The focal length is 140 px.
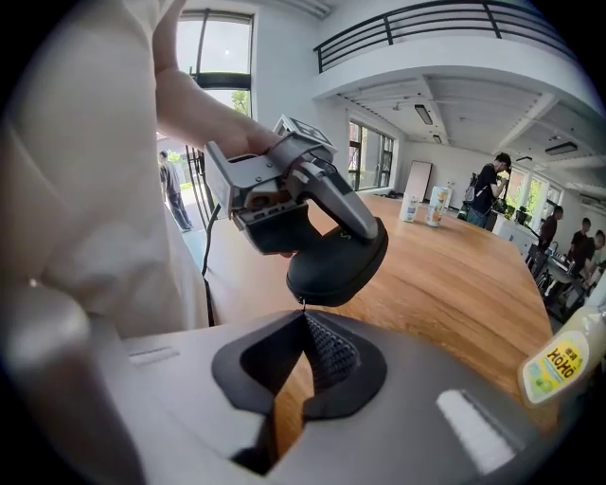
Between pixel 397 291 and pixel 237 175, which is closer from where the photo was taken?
pixel 237 175

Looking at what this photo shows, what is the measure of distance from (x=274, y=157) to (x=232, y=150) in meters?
0.044

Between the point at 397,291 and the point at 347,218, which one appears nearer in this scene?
the point at 347,218

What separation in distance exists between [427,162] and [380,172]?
1.988m

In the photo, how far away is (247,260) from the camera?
30.2 cm

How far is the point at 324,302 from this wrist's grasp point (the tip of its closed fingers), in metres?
0.025

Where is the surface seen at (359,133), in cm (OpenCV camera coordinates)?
(155.9, -308.4, 337.1)

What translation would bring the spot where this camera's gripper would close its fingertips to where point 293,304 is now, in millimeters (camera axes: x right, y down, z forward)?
(-10, 41, 94)

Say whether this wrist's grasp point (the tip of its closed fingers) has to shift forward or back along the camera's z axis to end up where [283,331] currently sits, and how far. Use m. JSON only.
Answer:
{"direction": "back", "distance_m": 0.031}

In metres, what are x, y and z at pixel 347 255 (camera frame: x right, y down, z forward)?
(0.038, 0.012, 0.121)

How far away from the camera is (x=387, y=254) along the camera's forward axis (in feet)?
0.985

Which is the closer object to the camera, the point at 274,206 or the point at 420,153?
the point at 274,206

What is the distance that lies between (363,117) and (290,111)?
218.0 cm

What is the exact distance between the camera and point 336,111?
245.8 cm

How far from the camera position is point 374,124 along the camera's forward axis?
3155 millimetres

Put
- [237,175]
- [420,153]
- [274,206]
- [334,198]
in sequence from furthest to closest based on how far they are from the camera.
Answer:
[420,153], [274,206], [334,198], [237,175]

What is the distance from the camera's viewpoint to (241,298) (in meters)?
0.210

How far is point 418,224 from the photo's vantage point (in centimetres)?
44.7

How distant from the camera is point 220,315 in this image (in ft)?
0.588

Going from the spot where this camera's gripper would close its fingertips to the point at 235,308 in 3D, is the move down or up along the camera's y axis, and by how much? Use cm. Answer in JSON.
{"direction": "down", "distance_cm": 5.0}

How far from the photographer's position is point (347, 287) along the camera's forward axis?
113 millimetres

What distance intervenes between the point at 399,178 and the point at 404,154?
3.172 feet

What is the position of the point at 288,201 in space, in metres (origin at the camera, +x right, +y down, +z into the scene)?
(-0.021, -0.050, 0.176)

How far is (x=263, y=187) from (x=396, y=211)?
0.634m

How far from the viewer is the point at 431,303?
0.572 feet

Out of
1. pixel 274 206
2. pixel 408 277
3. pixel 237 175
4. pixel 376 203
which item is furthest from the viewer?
pixel 376 203

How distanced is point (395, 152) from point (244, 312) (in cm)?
626.4
